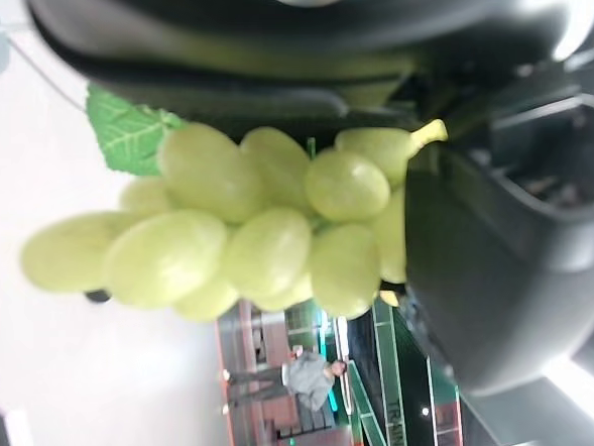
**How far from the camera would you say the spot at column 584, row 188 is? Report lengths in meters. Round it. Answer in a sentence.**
The depth at the spot at column 584, row 188 is 0.05 m.

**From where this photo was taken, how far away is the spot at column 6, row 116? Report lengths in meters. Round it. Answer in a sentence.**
The camera is separated from the spot at column 6, row 116 by 1.05 m.

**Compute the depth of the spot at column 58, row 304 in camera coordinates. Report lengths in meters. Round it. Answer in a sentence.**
The camera's distance to the spot at column 58, row 304 comes out to 1.19 m.

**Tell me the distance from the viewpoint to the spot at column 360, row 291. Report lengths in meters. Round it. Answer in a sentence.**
From the lens, the spot at column 360, row 291 is about 0.08 m away.

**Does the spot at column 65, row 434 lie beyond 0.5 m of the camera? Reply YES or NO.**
YES

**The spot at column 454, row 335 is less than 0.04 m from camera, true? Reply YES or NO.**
NO

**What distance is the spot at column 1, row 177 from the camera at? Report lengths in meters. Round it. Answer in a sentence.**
From the lens, the spot at column 1, row 177 is about 1.01 m away.

